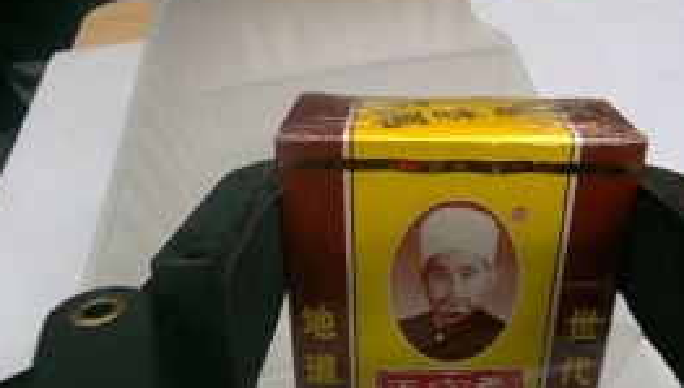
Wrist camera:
depth reading for the spot at [399, 194]: 8.5 centimeters.
the spot at [185, 175] z-depth: 20.9 centimeters.
the seasoning box at [459, 298] depth (from camera): 9.0 centimeters.
